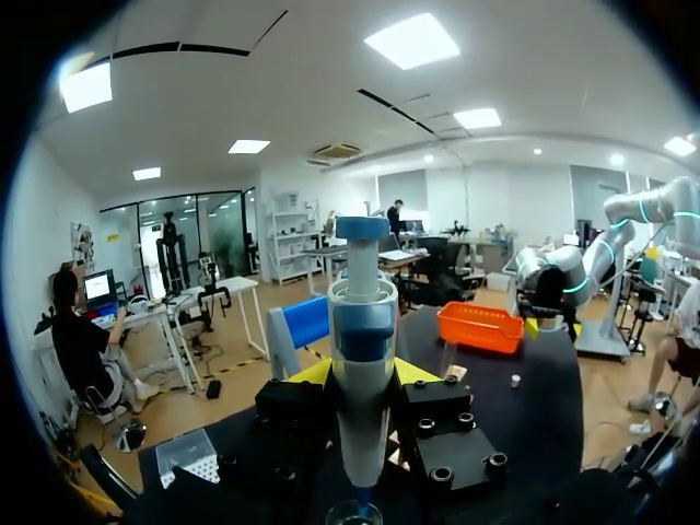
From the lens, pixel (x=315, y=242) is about 536.1 centimeters away.
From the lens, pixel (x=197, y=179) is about 421.2 centimeters away.
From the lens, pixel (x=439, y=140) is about 348.4 centimeters away.
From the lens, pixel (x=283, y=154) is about 395.4 centimeters away.
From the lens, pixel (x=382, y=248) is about 262.4 centimeters away.
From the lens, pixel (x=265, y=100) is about 187.3 centimeters away.
